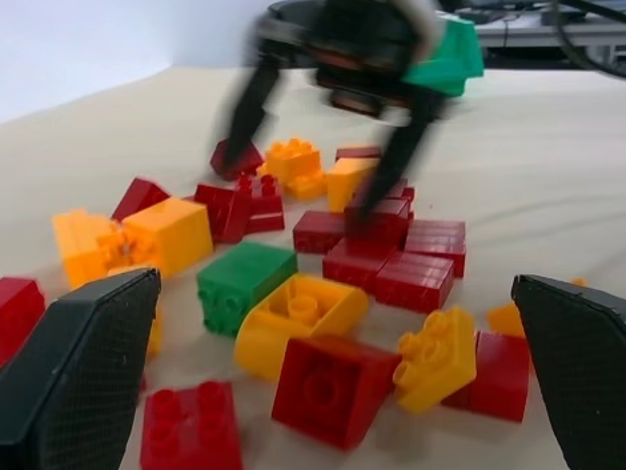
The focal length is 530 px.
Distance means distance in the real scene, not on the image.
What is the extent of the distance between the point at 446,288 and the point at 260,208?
13.4cm

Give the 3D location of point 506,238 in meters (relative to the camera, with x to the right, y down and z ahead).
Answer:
(0.112, 0.003, 0.307)

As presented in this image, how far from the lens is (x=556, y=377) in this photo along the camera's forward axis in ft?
0.287

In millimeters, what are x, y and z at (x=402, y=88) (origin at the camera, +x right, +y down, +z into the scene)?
(42, -69, 250)

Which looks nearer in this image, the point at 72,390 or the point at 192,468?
the point at 72,390

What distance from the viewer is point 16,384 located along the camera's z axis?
6.1 centimetres

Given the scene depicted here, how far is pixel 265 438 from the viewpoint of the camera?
188 mm

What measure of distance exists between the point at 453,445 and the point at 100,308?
0.481 ft

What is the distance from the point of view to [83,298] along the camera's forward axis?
2.96 inches

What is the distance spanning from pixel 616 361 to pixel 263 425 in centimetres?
14.7

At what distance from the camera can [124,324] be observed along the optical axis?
0.082m

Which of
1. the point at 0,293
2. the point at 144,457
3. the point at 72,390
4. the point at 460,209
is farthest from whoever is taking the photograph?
the point at 460,209

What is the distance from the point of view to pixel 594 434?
75 mm

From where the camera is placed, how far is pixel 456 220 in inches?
11.97

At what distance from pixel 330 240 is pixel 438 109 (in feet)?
0.319

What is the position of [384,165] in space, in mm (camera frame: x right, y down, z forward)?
(34, -33, 257)

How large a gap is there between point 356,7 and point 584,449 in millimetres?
193

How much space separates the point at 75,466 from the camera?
64 mm

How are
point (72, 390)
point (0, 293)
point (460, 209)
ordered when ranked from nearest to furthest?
point (72, 390) → point (0, 293) → point (460, 209)

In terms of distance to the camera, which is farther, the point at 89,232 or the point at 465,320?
the point at 89,232

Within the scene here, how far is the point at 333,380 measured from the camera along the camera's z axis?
0.179 meters

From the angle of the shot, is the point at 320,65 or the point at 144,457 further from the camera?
the point at 320,65
